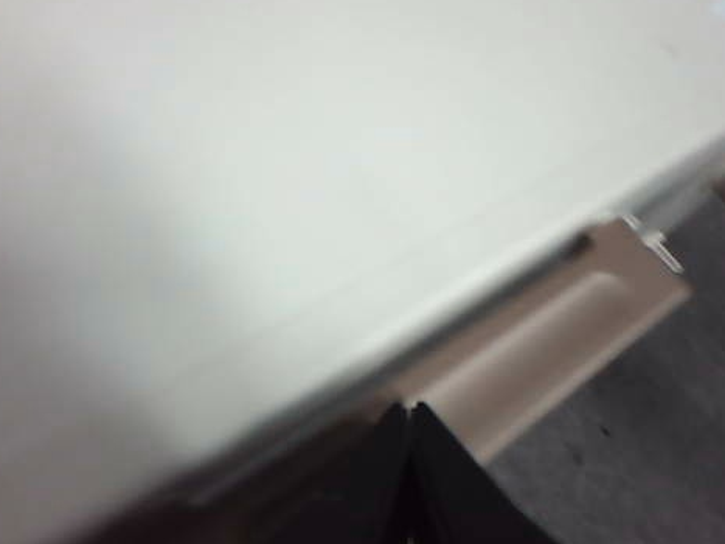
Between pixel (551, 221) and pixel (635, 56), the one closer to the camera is pixel (551, 221).
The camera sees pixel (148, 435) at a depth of 11 cm.
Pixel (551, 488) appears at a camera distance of 34 cm.
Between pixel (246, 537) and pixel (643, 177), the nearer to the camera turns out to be pixel (246, 537).
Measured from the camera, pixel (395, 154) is 14 cm away.
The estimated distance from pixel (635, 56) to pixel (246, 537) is 15 cm.
